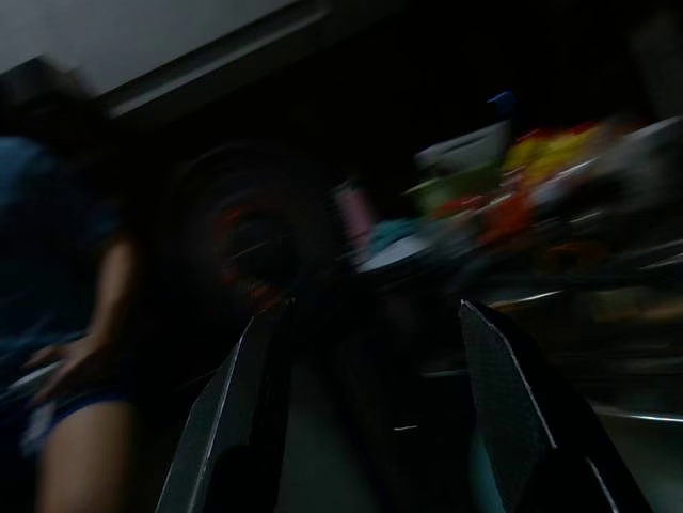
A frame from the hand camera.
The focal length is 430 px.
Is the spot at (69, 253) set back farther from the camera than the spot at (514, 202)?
Yes.
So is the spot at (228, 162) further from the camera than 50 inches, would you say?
No.
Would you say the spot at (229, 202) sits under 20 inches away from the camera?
No.
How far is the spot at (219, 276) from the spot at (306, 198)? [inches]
9.0
